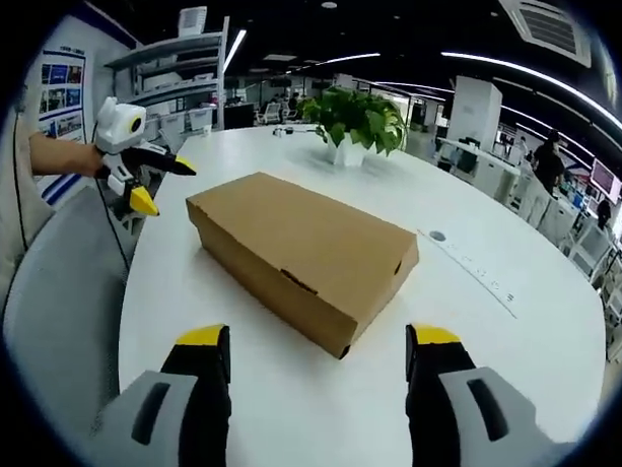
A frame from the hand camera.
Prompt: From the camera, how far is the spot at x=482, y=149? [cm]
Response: 349.1 cm

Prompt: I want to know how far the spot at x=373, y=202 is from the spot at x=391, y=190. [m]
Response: 0.117 m

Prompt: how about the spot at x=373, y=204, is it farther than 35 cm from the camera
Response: Yes

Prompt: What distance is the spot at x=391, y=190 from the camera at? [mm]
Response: 581 mm

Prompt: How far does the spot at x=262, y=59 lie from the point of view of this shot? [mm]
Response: 4602 mm

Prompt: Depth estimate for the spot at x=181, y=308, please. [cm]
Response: 23.7 cm

